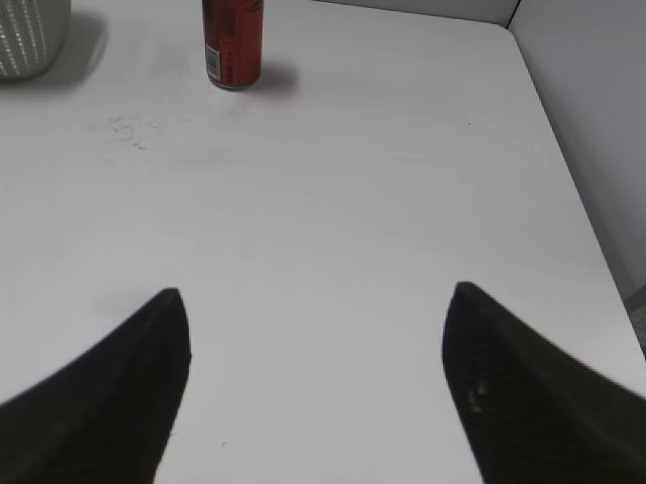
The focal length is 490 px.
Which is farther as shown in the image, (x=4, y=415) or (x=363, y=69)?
(x=363, y=69)

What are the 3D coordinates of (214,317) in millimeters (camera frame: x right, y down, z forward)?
(-77, 66, 347)

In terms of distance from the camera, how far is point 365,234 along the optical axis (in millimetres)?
410

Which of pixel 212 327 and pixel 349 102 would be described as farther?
pixel 349 102

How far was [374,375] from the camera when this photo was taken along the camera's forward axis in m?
0.34

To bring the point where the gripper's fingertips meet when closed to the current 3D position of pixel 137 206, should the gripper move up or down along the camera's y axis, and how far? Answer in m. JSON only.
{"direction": "up", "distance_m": 0.039}

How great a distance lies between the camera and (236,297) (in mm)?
358

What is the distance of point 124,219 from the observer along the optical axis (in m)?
0.39

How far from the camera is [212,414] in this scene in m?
0.31

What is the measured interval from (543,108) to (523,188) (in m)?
0.14

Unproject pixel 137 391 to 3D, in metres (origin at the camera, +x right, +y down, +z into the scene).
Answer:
(-0.034, 0.030, 0.090)

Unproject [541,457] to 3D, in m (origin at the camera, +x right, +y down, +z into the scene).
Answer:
(0.033, 0.036, 0.076)

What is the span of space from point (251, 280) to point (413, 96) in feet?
0.94

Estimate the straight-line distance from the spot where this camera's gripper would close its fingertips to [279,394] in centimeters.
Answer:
21.8

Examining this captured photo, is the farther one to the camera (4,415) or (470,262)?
(470,262)

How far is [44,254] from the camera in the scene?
36.1cm

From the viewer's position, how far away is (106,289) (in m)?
0.35

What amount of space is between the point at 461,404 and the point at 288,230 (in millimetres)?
298

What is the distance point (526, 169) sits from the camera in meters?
0.49

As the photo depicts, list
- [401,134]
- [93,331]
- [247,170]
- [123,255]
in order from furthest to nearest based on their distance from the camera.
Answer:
[401,134] > [247,170] > [123,255] > [93,331]

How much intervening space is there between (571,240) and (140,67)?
1.453ft

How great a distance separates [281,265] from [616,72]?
1.219ft

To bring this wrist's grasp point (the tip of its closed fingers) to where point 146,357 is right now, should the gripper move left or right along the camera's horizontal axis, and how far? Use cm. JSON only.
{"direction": "left", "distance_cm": 3.2}

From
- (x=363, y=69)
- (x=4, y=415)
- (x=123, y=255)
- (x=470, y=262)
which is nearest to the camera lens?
(x=4, y=415)

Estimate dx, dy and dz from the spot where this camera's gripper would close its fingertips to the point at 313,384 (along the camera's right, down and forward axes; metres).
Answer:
(-0.007, 0.081, 0.206)

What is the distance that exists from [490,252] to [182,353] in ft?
1.14

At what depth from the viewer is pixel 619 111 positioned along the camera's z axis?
47.2 centimetres
